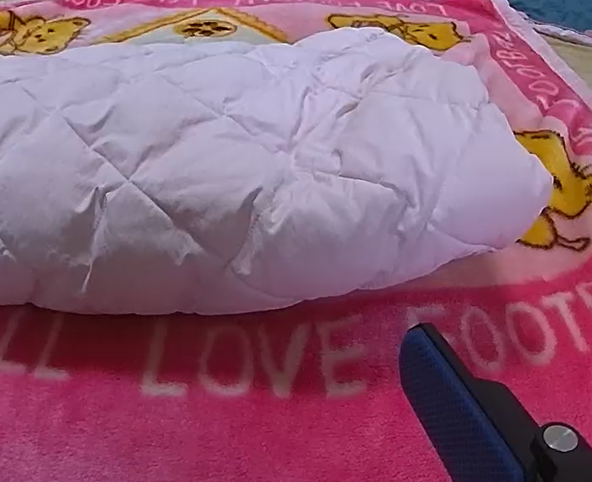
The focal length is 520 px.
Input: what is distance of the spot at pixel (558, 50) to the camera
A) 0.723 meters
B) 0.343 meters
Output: A
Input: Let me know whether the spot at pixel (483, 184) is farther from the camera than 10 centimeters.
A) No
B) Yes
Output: B
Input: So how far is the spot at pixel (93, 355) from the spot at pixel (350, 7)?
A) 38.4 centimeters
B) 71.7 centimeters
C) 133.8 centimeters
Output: B
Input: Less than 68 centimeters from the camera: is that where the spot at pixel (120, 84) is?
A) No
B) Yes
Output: B
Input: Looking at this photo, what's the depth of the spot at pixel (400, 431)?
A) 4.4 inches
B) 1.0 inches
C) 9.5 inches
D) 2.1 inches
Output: C
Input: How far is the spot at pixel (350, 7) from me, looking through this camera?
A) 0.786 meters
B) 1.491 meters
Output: A
